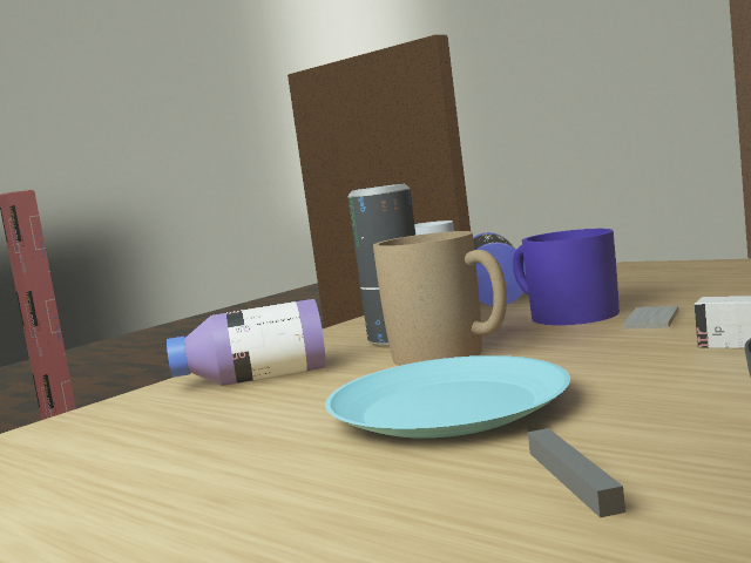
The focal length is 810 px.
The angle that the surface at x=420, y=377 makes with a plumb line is 61 degrees.
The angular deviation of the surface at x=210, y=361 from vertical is 7 degrees.
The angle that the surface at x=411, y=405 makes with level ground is 0 degrees.
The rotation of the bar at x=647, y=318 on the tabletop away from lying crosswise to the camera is 63 degrees.
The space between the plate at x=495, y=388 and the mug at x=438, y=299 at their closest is 3 cm.
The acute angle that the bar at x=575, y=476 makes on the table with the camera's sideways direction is 80 degrees.
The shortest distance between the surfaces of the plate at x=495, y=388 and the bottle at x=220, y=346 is 8 cm.
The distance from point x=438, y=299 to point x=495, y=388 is 10 cm.
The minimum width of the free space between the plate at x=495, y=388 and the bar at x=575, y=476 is 2 cm.
